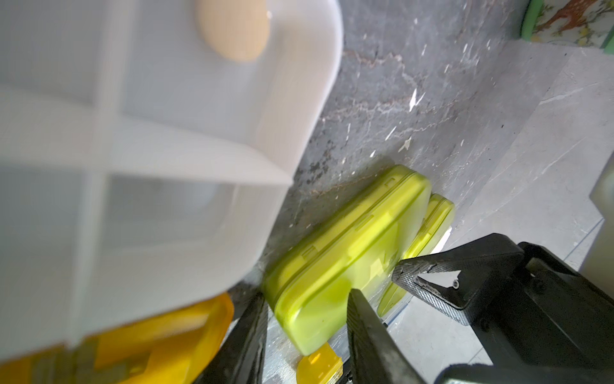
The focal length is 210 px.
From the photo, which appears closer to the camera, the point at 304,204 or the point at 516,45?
the point at 304,204

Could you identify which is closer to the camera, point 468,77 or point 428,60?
point 428,60

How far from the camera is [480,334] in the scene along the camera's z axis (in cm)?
15.0

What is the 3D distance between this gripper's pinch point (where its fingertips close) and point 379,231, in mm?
44

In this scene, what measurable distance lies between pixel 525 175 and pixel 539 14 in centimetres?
49.0

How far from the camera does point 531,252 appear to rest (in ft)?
0.449

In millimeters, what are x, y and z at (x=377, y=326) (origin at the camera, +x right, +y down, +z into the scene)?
(25, 46, 74)

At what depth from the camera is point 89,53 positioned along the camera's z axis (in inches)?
1.22

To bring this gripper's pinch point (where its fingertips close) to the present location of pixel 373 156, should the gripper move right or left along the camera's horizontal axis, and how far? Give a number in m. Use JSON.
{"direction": "right", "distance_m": 0.031}

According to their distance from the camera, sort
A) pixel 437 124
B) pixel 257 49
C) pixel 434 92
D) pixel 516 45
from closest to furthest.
pixel 257 49, pixel 434 92, pixel 437 124, pixel 516 45

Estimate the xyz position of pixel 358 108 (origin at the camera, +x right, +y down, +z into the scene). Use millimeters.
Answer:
(19, -25, 76)

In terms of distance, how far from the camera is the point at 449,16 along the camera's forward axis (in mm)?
85

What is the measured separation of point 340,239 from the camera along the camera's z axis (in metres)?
0.092

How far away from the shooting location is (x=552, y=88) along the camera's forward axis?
17.05 inches

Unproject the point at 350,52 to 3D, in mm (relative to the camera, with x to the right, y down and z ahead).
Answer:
(13, -35, 62)

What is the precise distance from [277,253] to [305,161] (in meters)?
0.038

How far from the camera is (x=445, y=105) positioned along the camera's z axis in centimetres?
12.5

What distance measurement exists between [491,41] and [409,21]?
0.094 metres

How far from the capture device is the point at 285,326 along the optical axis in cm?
8.2

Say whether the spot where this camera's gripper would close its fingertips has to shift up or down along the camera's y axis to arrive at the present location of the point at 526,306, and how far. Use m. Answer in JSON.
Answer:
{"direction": "down", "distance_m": 0.020}

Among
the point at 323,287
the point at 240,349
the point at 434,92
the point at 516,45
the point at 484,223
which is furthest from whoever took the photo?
the point at 484,223

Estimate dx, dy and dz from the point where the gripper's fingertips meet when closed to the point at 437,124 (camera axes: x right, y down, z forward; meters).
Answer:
(0.080, -0.084, 0.035)

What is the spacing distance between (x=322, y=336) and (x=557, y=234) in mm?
617

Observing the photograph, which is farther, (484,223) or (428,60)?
(484,223)

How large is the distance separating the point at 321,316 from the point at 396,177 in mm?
70

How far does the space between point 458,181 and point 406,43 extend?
239mm

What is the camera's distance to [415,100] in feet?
0.327
